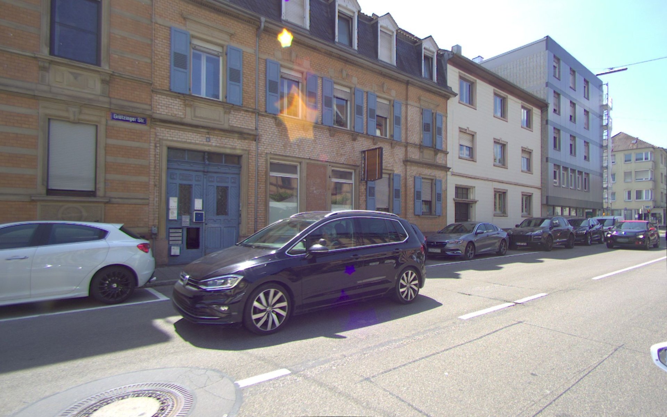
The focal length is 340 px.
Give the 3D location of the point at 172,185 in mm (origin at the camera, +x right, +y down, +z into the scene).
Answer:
(-4918, -733, 10307)

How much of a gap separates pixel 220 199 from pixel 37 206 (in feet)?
14.9

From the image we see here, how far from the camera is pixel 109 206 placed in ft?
29.9

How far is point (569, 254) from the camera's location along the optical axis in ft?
45.5

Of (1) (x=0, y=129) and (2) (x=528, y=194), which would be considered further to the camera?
(2) (x=528, y=194)

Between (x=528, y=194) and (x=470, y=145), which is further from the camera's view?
(x=528, y=194)

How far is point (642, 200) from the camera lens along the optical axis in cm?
5344

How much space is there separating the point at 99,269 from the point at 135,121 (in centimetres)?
507

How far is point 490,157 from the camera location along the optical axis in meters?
21.5

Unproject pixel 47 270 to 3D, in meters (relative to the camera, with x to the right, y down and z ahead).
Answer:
(-4.58, 0.90, 5.43)

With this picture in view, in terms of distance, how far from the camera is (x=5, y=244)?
16.8ft

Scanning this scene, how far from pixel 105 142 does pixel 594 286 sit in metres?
12.2

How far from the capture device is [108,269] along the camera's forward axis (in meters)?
5.91

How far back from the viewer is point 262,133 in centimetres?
1200

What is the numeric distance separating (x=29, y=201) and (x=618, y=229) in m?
24.7

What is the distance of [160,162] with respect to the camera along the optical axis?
32.3ft

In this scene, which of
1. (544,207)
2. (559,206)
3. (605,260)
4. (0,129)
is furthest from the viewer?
(559,206)

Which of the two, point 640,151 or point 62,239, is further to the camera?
point 640,151

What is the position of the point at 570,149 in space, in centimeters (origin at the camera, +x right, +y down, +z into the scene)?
(2038, -515, 2973)

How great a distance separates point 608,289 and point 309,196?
9301 mm

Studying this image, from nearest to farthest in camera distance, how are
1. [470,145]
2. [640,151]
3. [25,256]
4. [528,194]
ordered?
[25,256] < [470,145] < [528,194] < [640,151]

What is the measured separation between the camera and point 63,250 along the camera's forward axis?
5.58 meters

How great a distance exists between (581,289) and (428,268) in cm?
328
